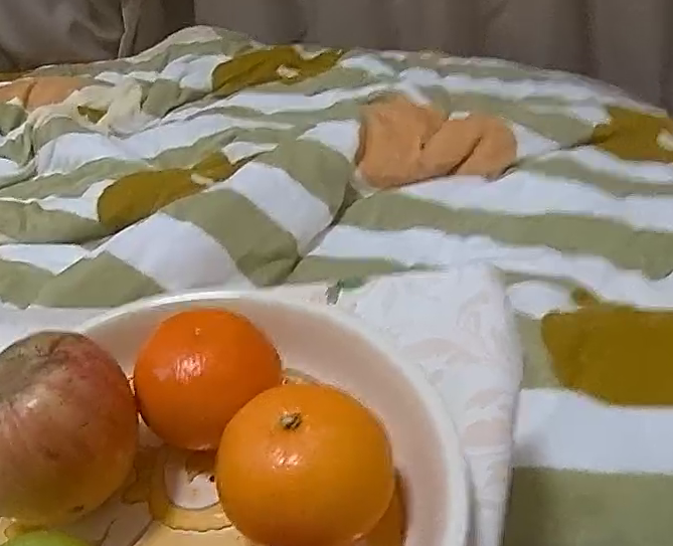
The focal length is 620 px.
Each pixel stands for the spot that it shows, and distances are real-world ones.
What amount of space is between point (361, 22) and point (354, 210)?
0.742 m

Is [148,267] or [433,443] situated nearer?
[433,443]

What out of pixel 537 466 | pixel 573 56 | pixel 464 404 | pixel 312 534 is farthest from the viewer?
pixel 573 56

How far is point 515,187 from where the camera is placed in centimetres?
74.6

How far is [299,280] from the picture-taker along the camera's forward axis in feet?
2.092

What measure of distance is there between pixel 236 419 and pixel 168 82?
0.994 metres

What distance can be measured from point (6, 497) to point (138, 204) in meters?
0.586

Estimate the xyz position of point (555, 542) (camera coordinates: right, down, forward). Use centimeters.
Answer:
(14.2, 16.2, 34.5)

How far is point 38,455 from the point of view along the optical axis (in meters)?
0.171

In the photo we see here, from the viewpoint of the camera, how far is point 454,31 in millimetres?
1248

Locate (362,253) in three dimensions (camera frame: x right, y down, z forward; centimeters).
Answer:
(2.8, -2.1, 67.1)

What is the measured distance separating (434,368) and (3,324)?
9.64 inches

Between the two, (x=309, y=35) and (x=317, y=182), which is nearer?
(x=317, y=182)

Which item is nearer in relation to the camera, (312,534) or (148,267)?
(312,534)

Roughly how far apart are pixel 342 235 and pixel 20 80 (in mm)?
822

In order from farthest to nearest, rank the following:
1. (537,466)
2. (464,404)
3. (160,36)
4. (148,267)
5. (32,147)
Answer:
(160,36) > (32,147) > (148,267) > (537,466) > (464,404)

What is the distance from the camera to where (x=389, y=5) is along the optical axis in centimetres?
125.4

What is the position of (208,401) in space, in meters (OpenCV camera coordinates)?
(-0.045, 0.044, 0.211)

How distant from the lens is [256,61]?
1.132 meters

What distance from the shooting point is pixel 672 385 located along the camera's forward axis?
37.1 centimetres

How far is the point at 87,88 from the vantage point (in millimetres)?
1076

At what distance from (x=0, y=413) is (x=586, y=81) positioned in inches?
46.43

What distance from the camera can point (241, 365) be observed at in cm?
21.8
